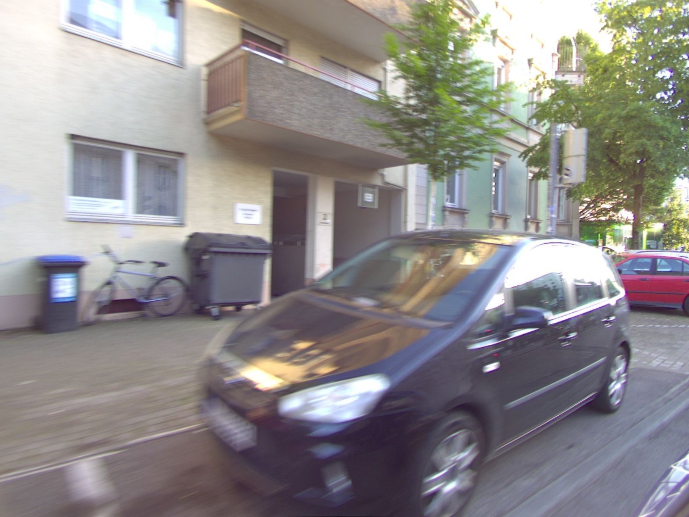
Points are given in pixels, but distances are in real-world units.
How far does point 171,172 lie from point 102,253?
6.43 feet

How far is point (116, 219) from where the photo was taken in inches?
278

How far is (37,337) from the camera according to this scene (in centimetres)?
563

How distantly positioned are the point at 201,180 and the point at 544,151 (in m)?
10.5

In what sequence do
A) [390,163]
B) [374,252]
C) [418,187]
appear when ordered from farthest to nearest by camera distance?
1. [418,187]
2. [390,163]
3. [374,252]

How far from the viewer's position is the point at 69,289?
6.02 m

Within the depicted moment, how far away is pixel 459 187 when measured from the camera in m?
15.0

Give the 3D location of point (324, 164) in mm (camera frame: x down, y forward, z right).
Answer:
(-2152, 10161, -483)

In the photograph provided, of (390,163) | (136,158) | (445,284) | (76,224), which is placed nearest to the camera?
(445,284)

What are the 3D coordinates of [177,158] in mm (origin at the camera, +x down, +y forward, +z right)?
(-1814, 8028, -3158)

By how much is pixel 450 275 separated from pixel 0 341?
5550mm

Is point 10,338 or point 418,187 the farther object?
point 418,187

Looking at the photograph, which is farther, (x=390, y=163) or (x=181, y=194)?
(x=390, y=163)

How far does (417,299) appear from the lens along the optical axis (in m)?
4.27

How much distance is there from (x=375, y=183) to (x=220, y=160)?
480 centimetres

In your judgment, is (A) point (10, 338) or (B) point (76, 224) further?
(B) point (76, 224)

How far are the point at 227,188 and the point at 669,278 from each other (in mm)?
10238

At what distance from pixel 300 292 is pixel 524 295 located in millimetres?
1766

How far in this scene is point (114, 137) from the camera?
6940mm

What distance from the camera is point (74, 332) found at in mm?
5904

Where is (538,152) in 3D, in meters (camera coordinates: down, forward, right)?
(-3.15, 13.28, 6.04)

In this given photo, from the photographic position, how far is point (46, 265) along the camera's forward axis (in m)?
5.80

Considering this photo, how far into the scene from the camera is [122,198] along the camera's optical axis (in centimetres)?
718
